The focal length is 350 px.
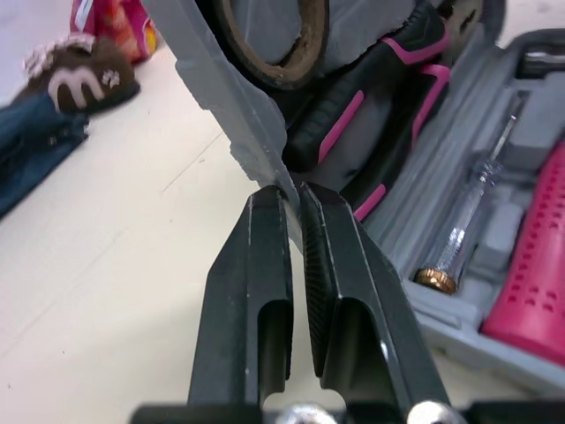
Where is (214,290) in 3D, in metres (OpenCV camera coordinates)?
(-0.012, 0.014, 0.061)

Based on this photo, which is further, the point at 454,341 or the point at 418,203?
the point at 418,203

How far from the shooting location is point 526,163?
149 mm

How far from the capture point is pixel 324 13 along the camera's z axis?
10.4cm

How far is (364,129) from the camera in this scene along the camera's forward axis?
0.458 ft

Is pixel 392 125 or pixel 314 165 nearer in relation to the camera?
pixel 314 165

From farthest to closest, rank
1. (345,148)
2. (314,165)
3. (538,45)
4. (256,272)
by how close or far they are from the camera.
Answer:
(538,45), (345,148), (314,165), (256,272)

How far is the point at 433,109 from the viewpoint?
0.17m

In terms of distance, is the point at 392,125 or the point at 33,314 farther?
the point at 33,314

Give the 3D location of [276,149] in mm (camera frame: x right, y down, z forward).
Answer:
(-2, -17, 93)

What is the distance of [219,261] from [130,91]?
0.45 m

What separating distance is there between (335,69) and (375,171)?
0.145 feet

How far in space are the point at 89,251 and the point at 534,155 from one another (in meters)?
0.28

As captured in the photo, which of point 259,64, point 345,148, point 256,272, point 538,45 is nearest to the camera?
point 256,272

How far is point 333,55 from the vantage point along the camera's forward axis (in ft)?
0.38

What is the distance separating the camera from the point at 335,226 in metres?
0.07

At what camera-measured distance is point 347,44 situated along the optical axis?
11.8cm

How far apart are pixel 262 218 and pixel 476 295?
8.9cm

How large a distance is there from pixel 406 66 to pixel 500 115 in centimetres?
6.4

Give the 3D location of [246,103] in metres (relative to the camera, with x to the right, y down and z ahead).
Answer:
(-0.008, -0.025, 0.079)

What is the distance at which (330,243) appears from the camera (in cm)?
6.6

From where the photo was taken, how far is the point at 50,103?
37.6cm

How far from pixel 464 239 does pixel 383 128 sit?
58 mm
